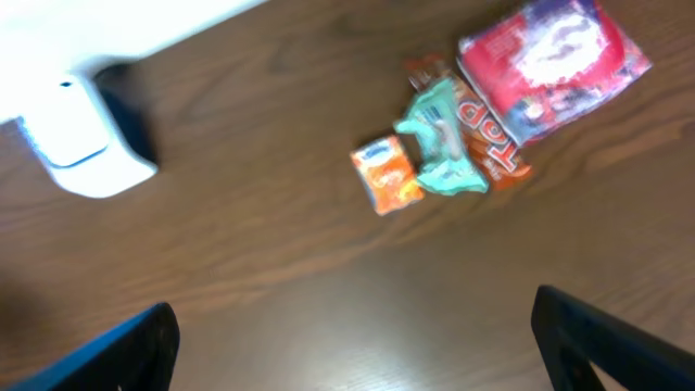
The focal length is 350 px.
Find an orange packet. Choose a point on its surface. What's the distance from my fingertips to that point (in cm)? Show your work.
Where the fingertips would meet: pixel (343, 323), depth ~ 9.5 cm
Orange packet: pixel (380, 159), depth ~ 37.5 cm
Forward = object depth - fingertip depth = 37.5 - 9.5 = 28.0 cm
Right of the fingertips ~ 3.9 cm
Down from the fingertips ~ -7.2 cm
Distance = sqrt(forward**2 + right**2 + down**2) = sqrt(28.0**2 + 3.9**2 + (-7.2)**2) = 29.2 cm
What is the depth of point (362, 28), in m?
0.432
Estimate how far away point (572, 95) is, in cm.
33.1
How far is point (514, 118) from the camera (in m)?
0.347
